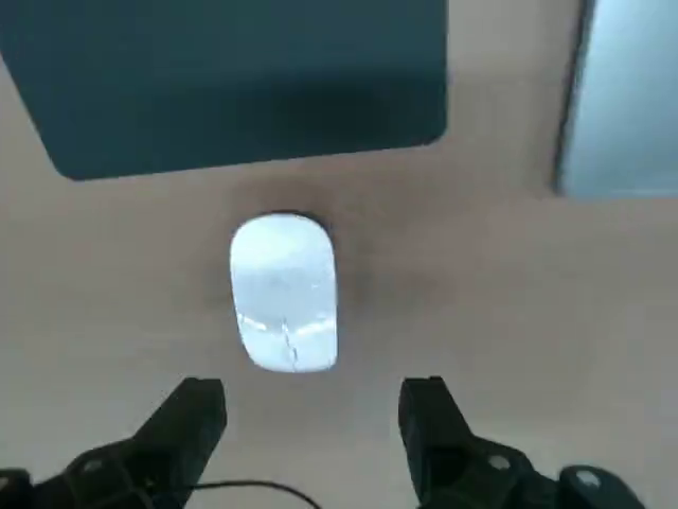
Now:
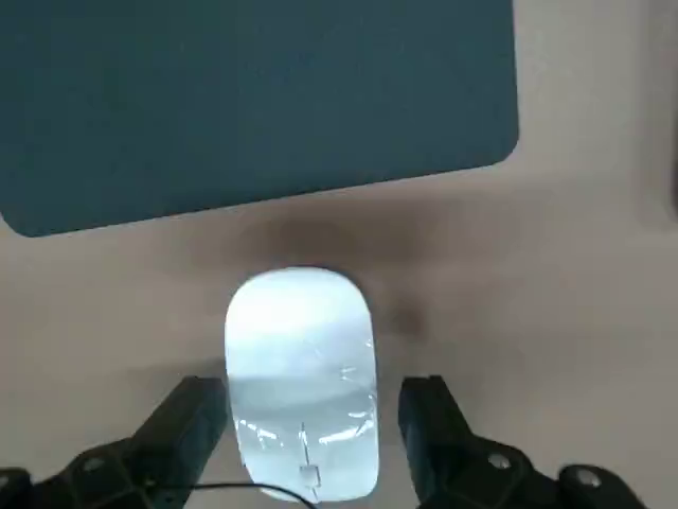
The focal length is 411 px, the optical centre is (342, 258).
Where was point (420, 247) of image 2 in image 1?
[371, 202]
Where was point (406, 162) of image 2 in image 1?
[362, 140]
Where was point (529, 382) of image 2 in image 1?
[445, 298]
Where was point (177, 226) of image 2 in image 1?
[189, 178]
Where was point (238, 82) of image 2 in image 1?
[235, 71]
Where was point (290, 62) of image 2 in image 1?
[276, 58]
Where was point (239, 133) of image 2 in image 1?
[237, 111]
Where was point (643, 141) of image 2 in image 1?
[536, 134]
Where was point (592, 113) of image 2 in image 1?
[501, 112]
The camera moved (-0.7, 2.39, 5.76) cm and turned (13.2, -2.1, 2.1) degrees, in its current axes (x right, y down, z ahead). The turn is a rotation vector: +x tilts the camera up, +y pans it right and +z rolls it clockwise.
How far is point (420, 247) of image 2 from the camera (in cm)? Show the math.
Match in image 1: (371, 202)
Lens distortion: small
Without the rotation = (371, 202) rotated by (-13.2, 2.1, -2.1) degrees = (386, 296)
Shift in y = 296 - 247 = 49 px
Pixels from centre = 296 - 258 = 38 px
Depth = (focal length * move down - pixels from centre * move ahead) / shift = (411 * 2.39 - 38 * 5.76) / 49 = (982.29 - 218.88) / 49 = 763.41 / 49 = 15.6 cm
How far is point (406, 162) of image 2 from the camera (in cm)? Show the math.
Match in image 1: (362, 140)
Lens distortion: small
Without the rotation = (362, 140) rotated by (-13.2, 2.1, -2.1) degrees = (374, 237)
Shift in y = 237 - 162 = 75 px
Pixels from centre = 237 - 258 = -21 px
Depth = (focal length * move down - pixels from centre * move ahead) / shift = (411 * 2.39 - (-21) * 5.76) / 75 = (982.29 - (-120.96)) / 75 = 1103.25 / 75 = 14.7 cm
